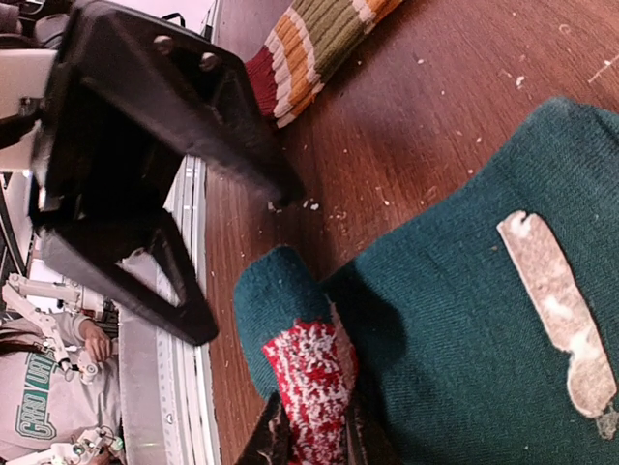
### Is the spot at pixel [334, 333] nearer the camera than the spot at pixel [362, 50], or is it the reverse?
the spot at pixel [334, 333]

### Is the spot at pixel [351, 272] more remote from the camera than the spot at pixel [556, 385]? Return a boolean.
true

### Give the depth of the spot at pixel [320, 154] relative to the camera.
13.8 centimeters

